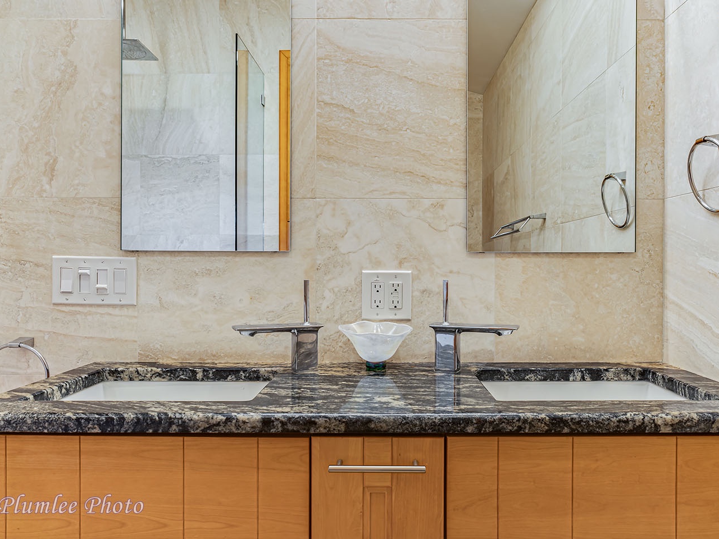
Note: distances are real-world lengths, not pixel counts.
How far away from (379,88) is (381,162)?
0.66 ft

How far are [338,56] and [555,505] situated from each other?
1181mm

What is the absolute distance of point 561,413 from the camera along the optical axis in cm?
90

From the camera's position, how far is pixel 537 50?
1.39 m

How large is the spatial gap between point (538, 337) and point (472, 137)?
57cm

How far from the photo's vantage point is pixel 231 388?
131 cm

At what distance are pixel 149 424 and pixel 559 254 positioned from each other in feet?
3.51

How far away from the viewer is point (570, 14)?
140 centimetres

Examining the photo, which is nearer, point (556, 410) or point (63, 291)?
point (556, 410)

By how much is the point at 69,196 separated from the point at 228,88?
52 cm

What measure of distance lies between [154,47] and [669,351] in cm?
160

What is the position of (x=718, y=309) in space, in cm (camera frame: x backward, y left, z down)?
(-115, -81, 9)

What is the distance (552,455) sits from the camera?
0.91 metres

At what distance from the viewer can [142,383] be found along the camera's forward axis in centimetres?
133

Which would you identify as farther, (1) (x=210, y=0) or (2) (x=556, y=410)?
(1) (x=210, y=0)

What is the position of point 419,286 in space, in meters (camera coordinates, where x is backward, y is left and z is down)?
(-1.41, -0.16, 0.05)

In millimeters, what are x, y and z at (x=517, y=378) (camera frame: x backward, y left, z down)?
(-1303, -399, 275)

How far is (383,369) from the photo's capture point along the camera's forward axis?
129 centimetres

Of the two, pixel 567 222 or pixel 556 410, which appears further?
pixel 567 222

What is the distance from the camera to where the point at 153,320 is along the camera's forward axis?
143cm

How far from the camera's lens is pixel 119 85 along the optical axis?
1430mm
